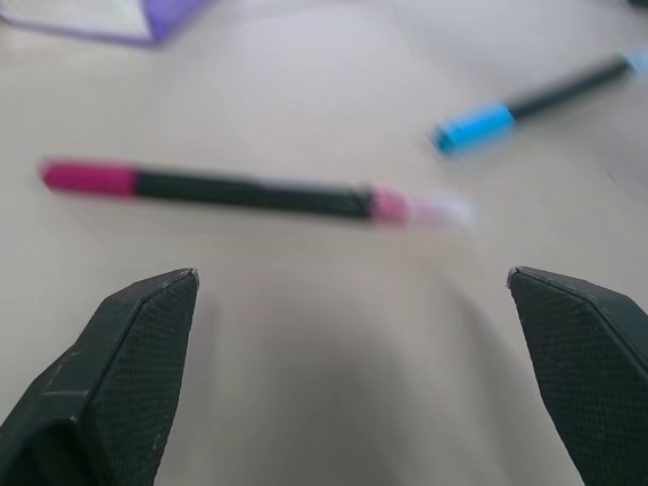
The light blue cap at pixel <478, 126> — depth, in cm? 17.4 cm
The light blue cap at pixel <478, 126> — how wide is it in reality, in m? 0.011 m
